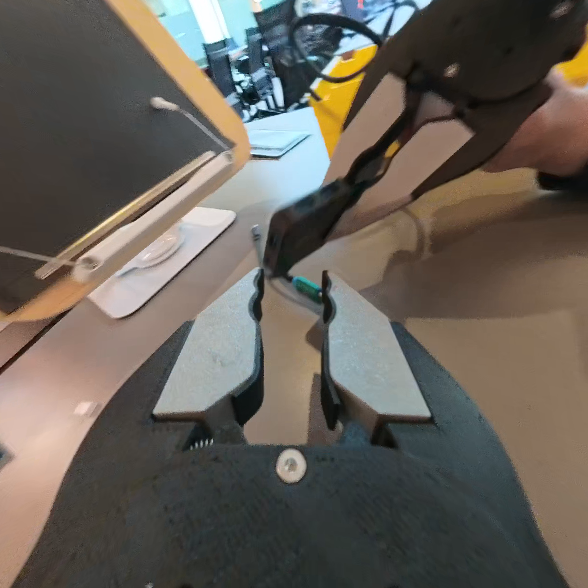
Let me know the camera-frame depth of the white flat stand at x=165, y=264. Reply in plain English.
The camera is 35.2 cm from the white flat stand at x=165, y=264.

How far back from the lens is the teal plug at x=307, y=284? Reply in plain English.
Somewhere near 22.3 cm.

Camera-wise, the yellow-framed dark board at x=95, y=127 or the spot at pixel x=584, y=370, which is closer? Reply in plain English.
Closer: the spot at pixel x=584, y=370

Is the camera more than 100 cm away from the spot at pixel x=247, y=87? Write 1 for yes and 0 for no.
1

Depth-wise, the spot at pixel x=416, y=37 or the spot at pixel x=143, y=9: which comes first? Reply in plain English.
Going with the spot at pixel x=416, y=37.

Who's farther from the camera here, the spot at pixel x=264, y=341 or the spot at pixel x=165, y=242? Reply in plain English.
I'd go with the spot at pixel x=165, y=242.

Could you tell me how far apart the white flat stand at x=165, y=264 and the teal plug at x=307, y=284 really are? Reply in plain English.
Roughly 23.7 cm.

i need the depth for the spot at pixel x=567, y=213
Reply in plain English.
The camera is 21.0 cm from the spot at pixel x=567, y=213.

